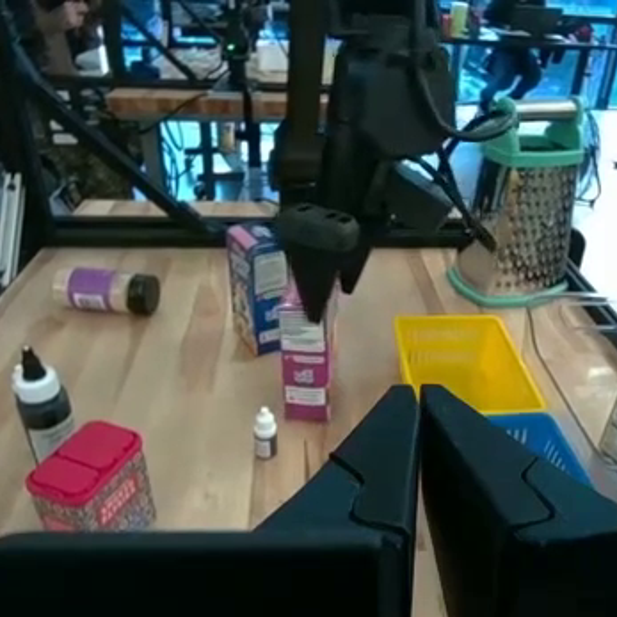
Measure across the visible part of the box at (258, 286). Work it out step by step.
Physical size ≈ 13.3 cm
Endpoints: (255, 225), (263, 353)
Size in the image = √((263 − 255)² + (353 − 225)²) = 128 px
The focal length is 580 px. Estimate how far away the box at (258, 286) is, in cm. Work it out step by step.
Depth = focal length × physical size ÷ size in the image = 580 × 13.3 ÷ 128 = 60.3 cm
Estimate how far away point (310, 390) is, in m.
0.513
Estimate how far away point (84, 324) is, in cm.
64.4
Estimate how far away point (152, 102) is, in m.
1.631
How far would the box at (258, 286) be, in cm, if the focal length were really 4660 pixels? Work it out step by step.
Depth = focal length × physical size ÷ size in the image = 4660 × 13.3 ÷ 128 = 484.2 cm
